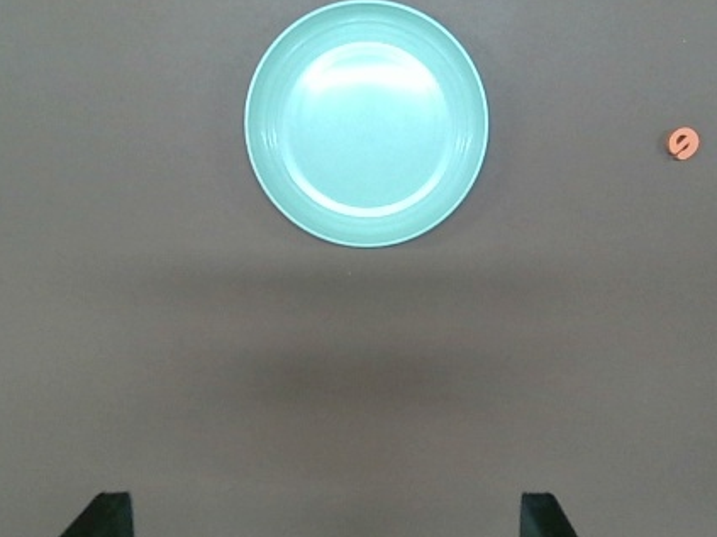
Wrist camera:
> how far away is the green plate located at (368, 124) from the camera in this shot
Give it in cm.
Relative to the camera, the green plate located at (368, 124) sits at a depth of 54.6cm.
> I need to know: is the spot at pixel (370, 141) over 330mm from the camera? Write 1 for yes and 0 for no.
1
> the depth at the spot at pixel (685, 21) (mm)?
Looking through the camera, the spot at pixel (685, 21) is about 532mm away.
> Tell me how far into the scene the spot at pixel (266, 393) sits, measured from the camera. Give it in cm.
The spot at pixel (266, 393) appears at a camera distance of 60.0cm.
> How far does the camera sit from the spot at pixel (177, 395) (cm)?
From the viewpoint of this photo, the spot at pixel (177, 395) is 60.1cm away.
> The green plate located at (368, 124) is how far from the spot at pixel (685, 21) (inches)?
The Euclidean distance from the spot at pixel (685, 21) to the green plate located at (368, 124) measures 10.9in.
